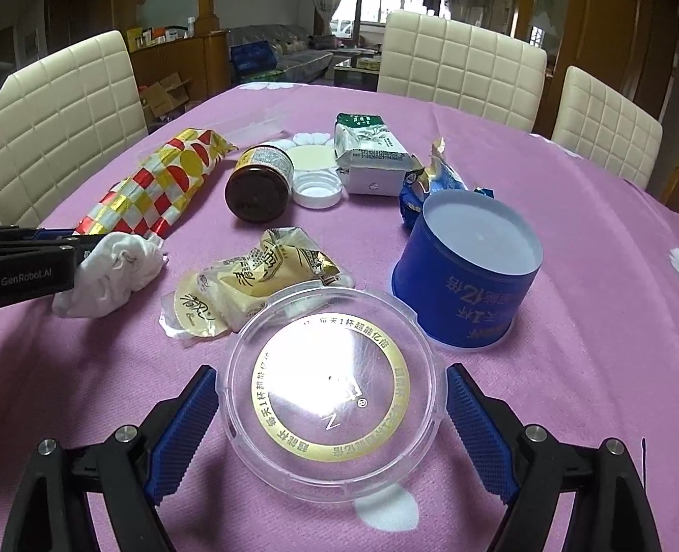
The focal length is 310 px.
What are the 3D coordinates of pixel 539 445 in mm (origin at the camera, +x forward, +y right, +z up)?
(62, 53, -44)

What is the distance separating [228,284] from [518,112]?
0.772 metres

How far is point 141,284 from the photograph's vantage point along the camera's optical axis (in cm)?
16.2

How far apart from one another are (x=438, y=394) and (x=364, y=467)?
0.039m

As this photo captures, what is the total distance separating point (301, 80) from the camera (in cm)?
316.0

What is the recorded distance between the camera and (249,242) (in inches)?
7.97

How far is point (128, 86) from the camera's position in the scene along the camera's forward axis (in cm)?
45.3

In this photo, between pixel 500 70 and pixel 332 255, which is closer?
pixel 332 255

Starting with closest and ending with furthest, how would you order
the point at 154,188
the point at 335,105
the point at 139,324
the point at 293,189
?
the point at 139,324 → the point at 154,188 → the point at 293,189 → the point at 335,105

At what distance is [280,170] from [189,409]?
159mm

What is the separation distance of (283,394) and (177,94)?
8.002 ft

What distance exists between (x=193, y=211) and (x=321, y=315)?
6.44 inches

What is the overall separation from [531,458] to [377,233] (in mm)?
177

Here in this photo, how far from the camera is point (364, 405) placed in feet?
0.331

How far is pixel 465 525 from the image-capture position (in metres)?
0.093

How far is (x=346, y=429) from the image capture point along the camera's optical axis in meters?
0.096

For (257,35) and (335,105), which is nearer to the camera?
(335,105)

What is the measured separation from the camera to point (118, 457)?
5.4 centimetres

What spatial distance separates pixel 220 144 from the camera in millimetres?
260

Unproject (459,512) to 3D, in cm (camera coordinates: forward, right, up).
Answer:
(9.7, 5.2, -9.9)

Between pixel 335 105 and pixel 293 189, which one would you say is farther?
pixel 335 105

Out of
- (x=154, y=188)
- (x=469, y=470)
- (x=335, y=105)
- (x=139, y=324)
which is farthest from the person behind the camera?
(x=335, y=105)

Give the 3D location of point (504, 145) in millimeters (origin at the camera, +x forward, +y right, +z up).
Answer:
(398, 249, 199)
